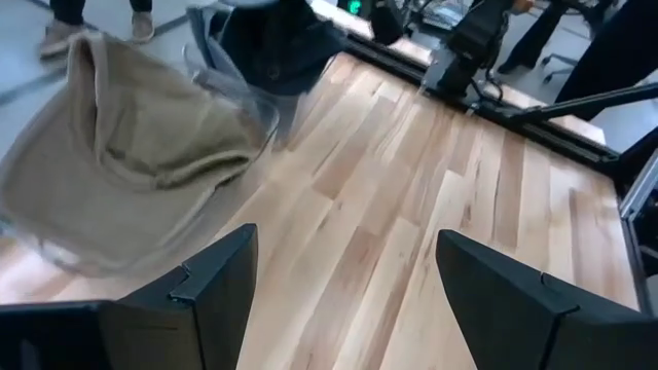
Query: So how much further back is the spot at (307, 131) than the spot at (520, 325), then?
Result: 48 centimetres
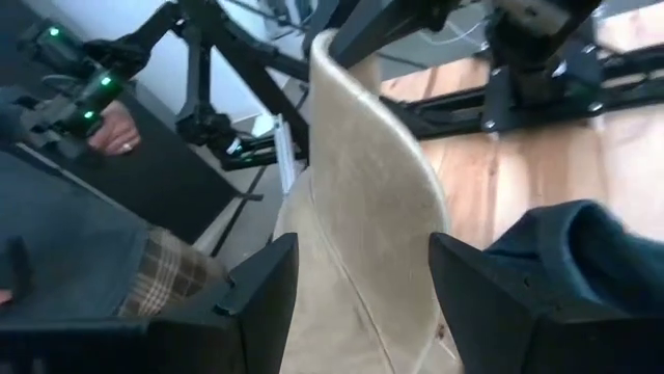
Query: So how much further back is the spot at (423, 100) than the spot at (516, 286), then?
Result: 46 centimetres
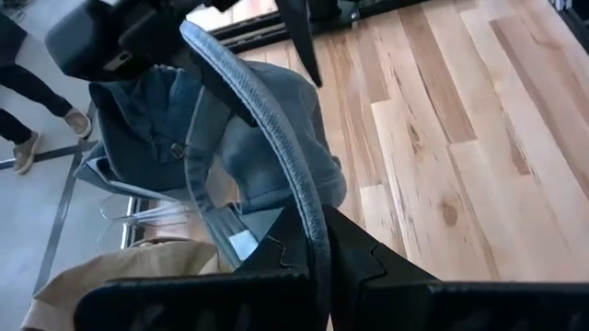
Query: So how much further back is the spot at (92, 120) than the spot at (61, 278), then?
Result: 171 centimetres
